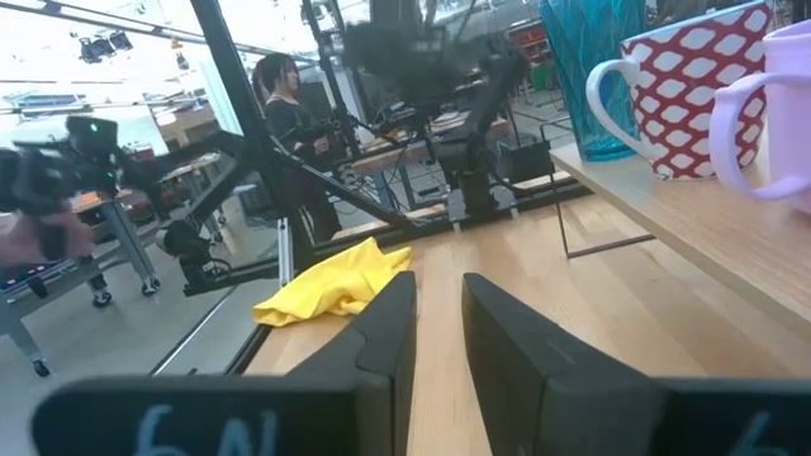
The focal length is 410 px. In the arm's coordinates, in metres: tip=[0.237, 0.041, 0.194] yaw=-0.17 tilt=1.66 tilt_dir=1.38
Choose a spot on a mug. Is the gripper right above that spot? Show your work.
Mug: pixel (686, 58)
Spot straight below the gripper: below the image
Offset right in the image ≈ 0.189 m
Offset up in the image ≈ 0.186 m
Image right, in the arm's axes = (cos(yaw), sin(yaw)) = (cos(-0.17), sin(-0.17)) = (0.986, -0.169)
Image up, in the arm's axes = (-sin(yaw), cos(yaw)) = (0.169, 0.986)
Move = offset right × image right + offset up × image up = 0.189 × (0.986, -0.169) + 0.186 × (0.169, 0.986) = (0.218, 0.151) m
Target = tip + move = (0.237, 0.041) + (0.218, 0.151) = (0.455, 0.192) m
Length of the move = √(0.218² + 0.151²) = 0.265 m
Lined up (within 0.02 m)? 0.265 ≥ 0.02, so no
